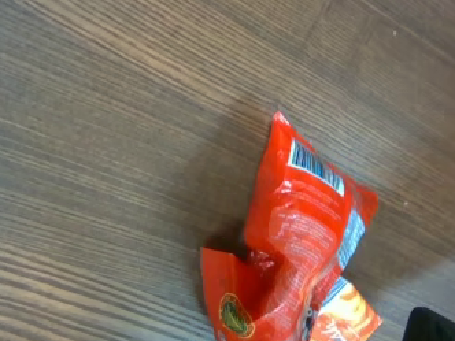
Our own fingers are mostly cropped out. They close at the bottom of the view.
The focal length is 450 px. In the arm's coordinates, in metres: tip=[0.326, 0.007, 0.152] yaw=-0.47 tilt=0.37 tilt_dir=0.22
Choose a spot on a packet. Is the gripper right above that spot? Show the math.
Packet: pixel (267, 285)
Spot straight below the gripper: (95, 171)
Error right in the picture ≈ 0.087 m
Error up in the picture ≈ -0.058 m
Picture right, in the arm's axes = (cos(yaw), sin(yaw)) = (cos(-0.47), sin(-0.47)) = (0.892, -0.453)
Picture up, in the arm's axes = (-sin(yaw), cos(yaw)) = (0.453, 0.892)
Move = error right * picture right + error up * picture up = 0.087 * (0.892, -0.453) + (-0.058) * (0.453, 0.892) = (0.051, -0.091) m
New position = tip + move = (0.326, 0.007) + (0.051, -0.091) = (0.377, -0.084) m
Length of the move = sqrt(0.051^2 + (-0.091)^2) = 0.104 m
Lined up (within 0.02 m)? 0.104 >= 0.02, so no
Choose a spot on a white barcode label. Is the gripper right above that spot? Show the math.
White barcode label: pixel (304, 160)
Spot straight below the gripper: (95, 171)
Error right in the picture ≈ 0.111 m
Error up in the picture ≈ 0.008 m
Picture right, in the arm's axes = (cos(yaw), sin(yaw)) = (cos(-0.47), sin(-0.47)) = (0.892, -0.453)
Picture up, in the arm's axes = (-sin(yaw), cos(yaw)) = (0.453, 0.892)
Move = error right * picture right + error up * picture up = 0.111 * (0.892, -0.453) + 0.008 * (0.453, 0.892) = (0.103, -0.043) m
New position = tip + move = (0.326, 0.007) + (0.103, -0.043) = (0.429, -0.036) m
Length of the move = sqrt(0.103^2 + (-0.043)^2) = 0.112 m
Lined up (within 0.02 m)? 0.112 >= 0.02, so no
